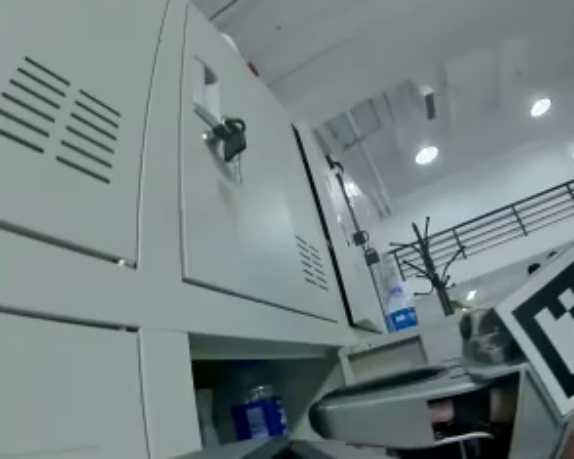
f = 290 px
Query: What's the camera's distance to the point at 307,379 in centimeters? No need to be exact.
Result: 36cm
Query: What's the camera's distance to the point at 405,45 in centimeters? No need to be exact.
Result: 136cm
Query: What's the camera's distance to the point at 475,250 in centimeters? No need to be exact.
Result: 503cm
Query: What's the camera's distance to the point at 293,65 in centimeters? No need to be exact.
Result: 157cm
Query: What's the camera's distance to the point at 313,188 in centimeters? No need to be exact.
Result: 51cm
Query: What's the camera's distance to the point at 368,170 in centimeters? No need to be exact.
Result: 527cm
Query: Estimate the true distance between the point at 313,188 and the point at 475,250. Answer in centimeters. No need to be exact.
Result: 574cm
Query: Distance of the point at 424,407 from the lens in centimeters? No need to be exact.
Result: 13cm
